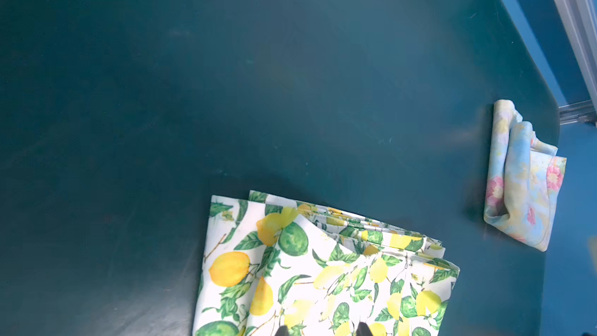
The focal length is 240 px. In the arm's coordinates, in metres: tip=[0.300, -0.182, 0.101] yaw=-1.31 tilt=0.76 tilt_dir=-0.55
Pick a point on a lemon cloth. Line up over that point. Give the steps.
Lemon cloth: at (317, 269)
Going straight down, the gripper lands at: (276, 277)
Offset right in the picture ≈ 0.026 m
Offset up in the picture ≈ 0.000 m
Picture right, in the arm's axes = (cos(yaw), sin(yaw)) = (cos(-1.31), sin(-1.31)) = (0.258, -0.966)
Picture up, in the arm's axes = (-sin(yaw), cos(yaw)) = (0.966, 0.258)
Move = offset right × picture right + offset up × picture up = 0.026 × (0.258, -0.966) + 0.000 × (0.966, 0.258) = (0.007, -0.025) m
Goal = tip + move = (0.300, -0.182) + (0.007, -0.025) = (0.307, -0.207) m
Distance to move = √(0.007² + (-0.025)²) = 0.026 m
Lined up before moving (within 0.02 m)? 0.026 ≥ 0.02, so no
